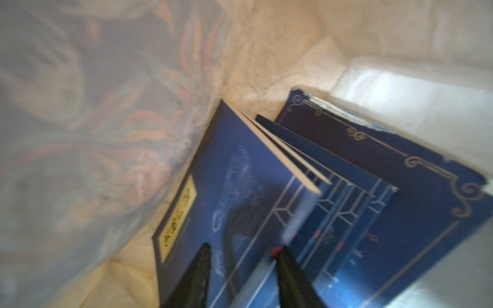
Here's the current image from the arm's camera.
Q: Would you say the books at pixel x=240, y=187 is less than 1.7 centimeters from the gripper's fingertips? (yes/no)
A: no
